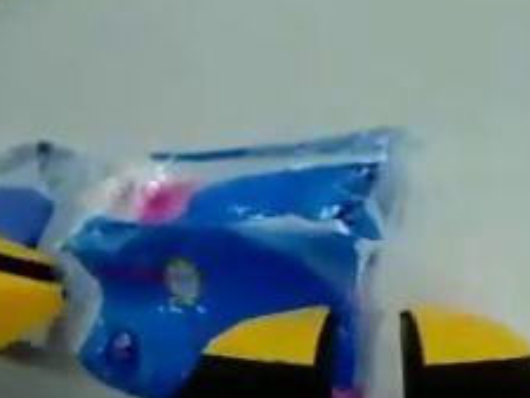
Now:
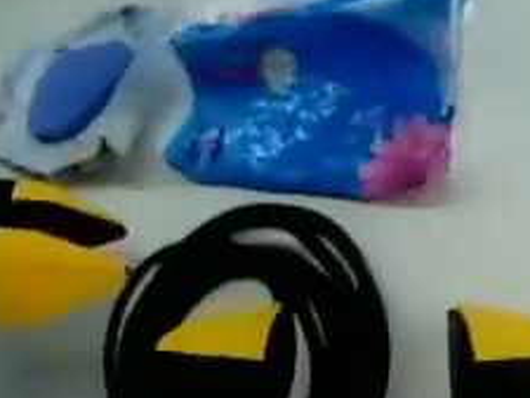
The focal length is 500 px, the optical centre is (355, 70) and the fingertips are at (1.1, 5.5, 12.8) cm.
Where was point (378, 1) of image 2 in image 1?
[278, 224]
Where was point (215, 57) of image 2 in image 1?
[118, 262]
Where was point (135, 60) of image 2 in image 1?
[50, 219]
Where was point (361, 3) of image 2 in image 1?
[261, 223]
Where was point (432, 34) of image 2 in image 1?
[335, 272]
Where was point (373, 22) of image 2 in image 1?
[272, 250]
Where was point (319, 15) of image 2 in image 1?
[218, 231]
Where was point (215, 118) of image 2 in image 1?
[126, 325]
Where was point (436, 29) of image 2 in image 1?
[340, 268]
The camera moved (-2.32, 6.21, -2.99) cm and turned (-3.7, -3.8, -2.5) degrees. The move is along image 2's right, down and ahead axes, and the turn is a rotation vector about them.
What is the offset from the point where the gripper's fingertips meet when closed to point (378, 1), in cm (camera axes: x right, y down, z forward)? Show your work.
In image 1: (278, 224)
Lens distortion: small
Without the rotation = (278, 224) rotated by (3.7, 3.8, 2.5) degrees = (307, 186)
Parallax in y = 186 - 1 = 185 px
Pixels from centre = 186 - 70 = 116 px
Depth = (focal length × move down - pixels from centre × move ahead) / parallax = (500 × 6.21 - 116 × (-2.99)) / 185 = (3105 - (-346.84)) / 185 = 3451.84 / 185 = 18.7 cm
Right of the camera = (x - centre x) × depth / focal length = (378 - 355) × 18.7 / 500 = 0.9 cm
Down from the camera = (y - centre y) × depth / focal length = (1 - 70) × 18.7 / 500 = -2.6 cm
From the fingertips = (right, down, depth) - fingertips = (0.9, -2.6, 18.7) - (1.1, 5.5, 12.8) = (-0.2, -8.1, 5.9) cm
Would closing now pinch that exact spot? no
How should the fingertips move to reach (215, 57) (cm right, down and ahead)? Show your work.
In image 1: (118, 262)
Lens distortion: too large to triangulate
Depth ≈ 20.0 cm
Right of the camera ≈ -5.8 cm
Down from the camera ≈ -0.5 cm
From the fingertips = (right, down, depth) - fingertips = (-5.8, -0.5, 20.0) - (1.1, 5.5, 12.8) = (-6.9, -6.0, 7.2) cm
Would closing now pinch that exact spot? no
